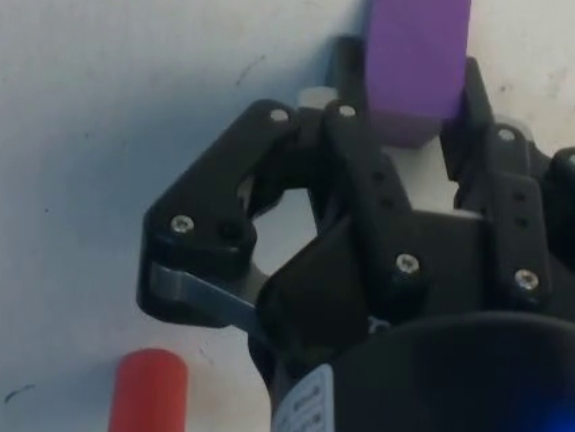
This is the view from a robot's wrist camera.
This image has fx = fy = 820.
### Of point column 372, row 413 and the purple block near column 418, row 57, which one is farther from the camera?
the purple block near column 418, row 57

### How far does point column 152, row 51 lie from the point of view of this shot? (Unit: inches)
about 9.6 inches

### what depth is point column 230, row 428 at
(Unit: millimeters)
about 356 millimeters

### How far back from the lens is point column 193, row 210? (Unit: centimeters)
about 16.0 centimeters

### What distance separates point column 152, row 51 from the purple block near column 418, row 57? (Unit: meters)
about 0.078 meters

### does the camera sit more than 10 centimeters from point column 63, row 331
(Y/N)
Y

